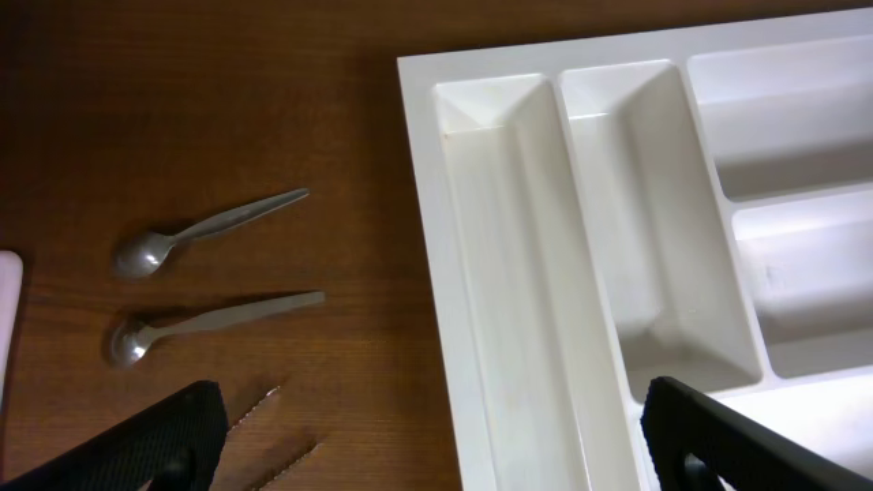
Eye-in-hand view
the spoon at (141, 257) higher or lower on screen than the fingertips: higher
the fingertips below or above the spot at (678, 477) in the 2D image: above
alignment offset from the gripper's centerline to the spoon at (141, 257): left: 184 millimetres, down: 54 millimetres
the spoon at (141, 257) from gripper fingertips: 257 millimetres
